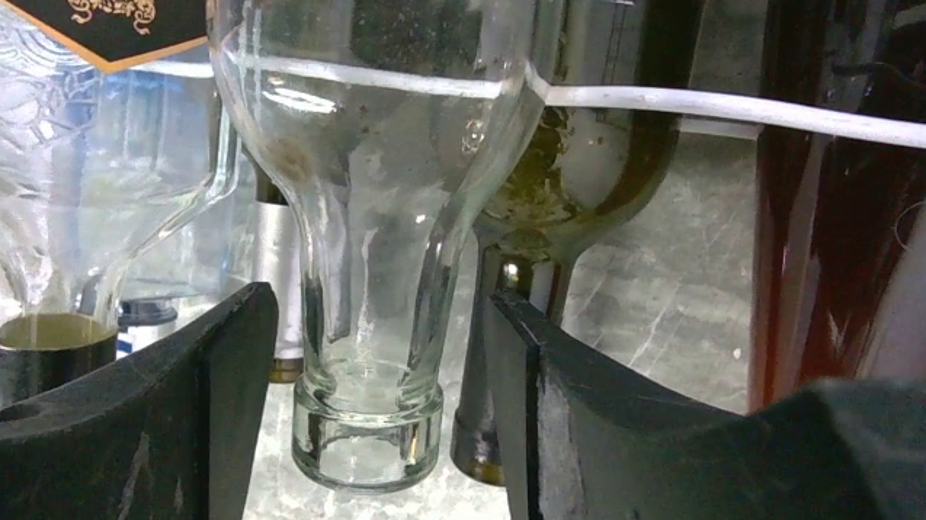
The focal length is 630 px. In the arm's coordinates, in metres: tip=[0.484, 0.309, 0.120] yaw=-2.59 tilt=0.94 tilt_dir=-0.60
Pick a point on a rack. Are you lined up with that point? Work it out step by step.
Rack: at (765, 118)
Going straight down, the gripper lands at: (379, 302)
Error right in the picture ≈ 0.078 m
Error up in the picture ≈ 0.038 m
Picture right, in the arm's axes = (cos(yaw), sin(yaw)) = (cos(-2.59), sin(-2.59)) = (-0.852, -0.524)
Picture up, in the arm's axes = (-sin(yaw), cos(yaw)) = (0.524, -0.852)
Move = error right * picture right + error up * picture up = 0.078 * (-0.852, -0.524) + 0.038 * (0.524, -0.852) = (-0.047, -0.073) m
New position = tip + move = (0.484, 0.309) + (-0.047, -0.073) = (0.437, 0.236) m
Distance to move = sqrt((-0.047)^2 + (-0.073)^2) = 0.087 m
Lined up (within 0.02 m)? 0.087 >= 0.02, so no
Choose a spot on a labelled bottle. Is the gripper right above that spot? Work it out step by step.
Labelled bottle: at (53, 96)
Going straight down, the gripper lands at: (379, 302)
Error right in the picture ≈ -0.033 m
Error up in the picture ≈ 0.043 m
Picture right, in the arm's axes = (cos(yaw), sin(yaw)) = (cos(-2.59), sin(-2.59)) = (-0.852, -0.524)
Picture up, in the arm's axes = (-sin(yaw), cos(yaw)) = (0.524, -0.852)
Move = error right * picture right + error up * picture up = -0.033 * (-0.852, -0.524) + 0.043 * (0.524, -0.852) = (0.051, -0.019) m
New position = tip + move = (0.484, 0.309) + (0.051, -0.019) = (0.535, 0.290) m
Distance to move = sqrt(0.051^2 + (-0.019)^2) = 0.054 m
Lined up (within 0.02 m)? 0.054 >= 0.02, so no
